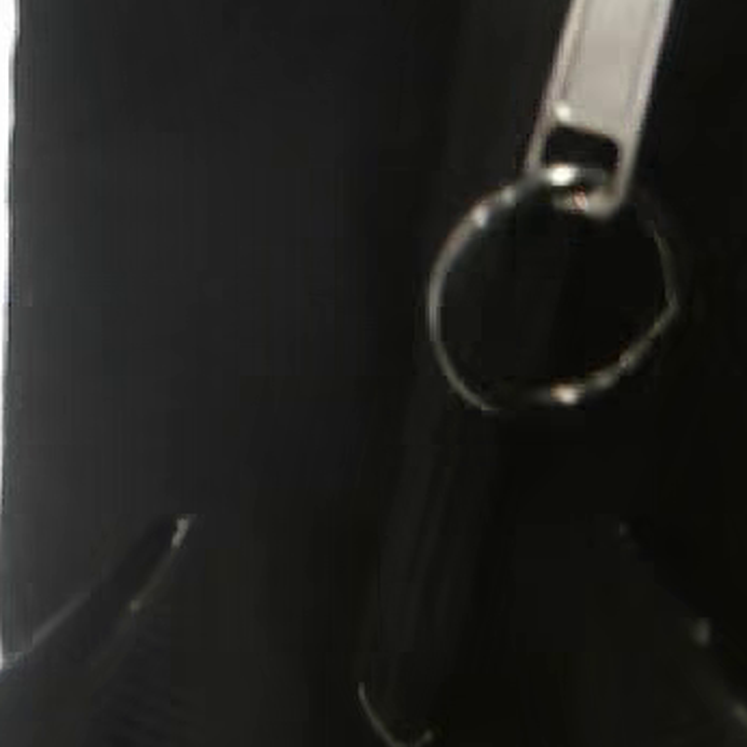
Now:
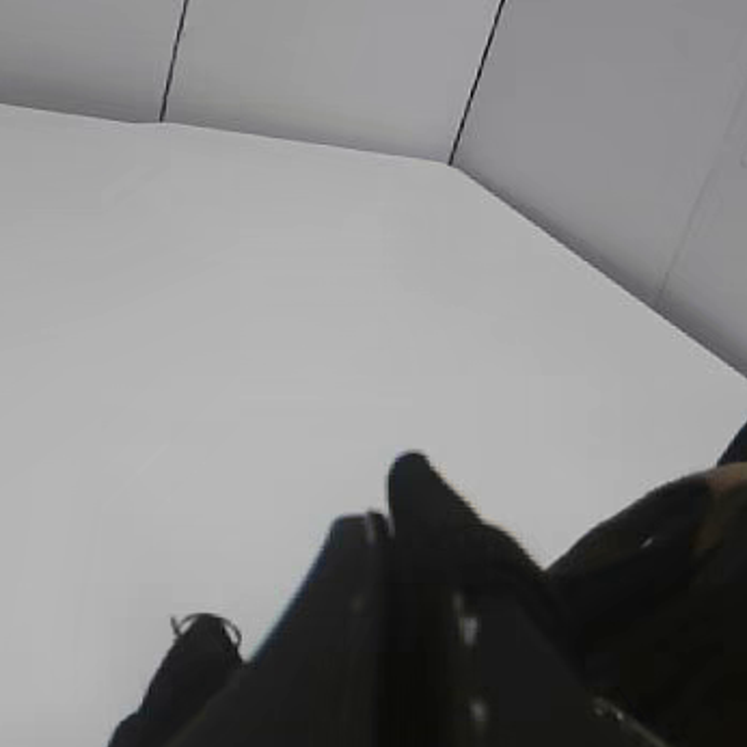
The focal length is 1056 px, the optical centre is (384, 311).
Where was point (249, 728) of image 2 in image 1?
on the gripper
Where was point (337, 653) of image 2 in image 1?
on the gripper
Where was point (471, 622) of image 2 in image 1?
on the gripper
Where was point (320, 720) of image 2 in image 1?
on the gripper
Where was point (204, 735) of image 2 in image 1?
on the gripper
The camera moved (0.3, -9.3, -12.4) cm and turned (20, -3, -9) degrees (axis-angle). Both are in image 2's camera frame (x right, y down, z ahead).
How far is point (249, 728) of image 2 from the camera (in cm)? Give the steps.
Same point in image 1: it moves with the camera, so can't triangulate
Estimated depth ≈ 7.5 cm
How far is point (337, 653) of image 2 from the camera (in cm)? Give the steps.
Same point in image 1: it moves with the camera, so can't triangulate
Estimated depth ≈ 8.6 cm
